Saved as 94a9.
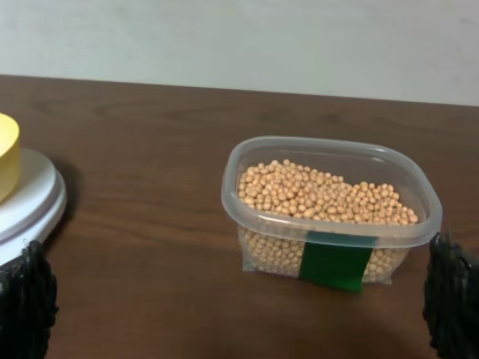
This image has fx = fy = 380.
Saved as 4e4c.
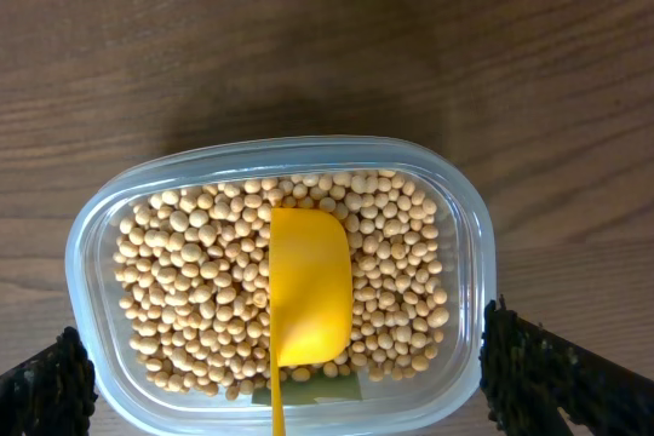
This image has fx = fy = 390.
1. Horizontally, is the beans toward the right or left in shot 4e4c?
Left.
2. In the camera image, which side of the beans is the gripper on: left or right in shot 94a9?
Left.
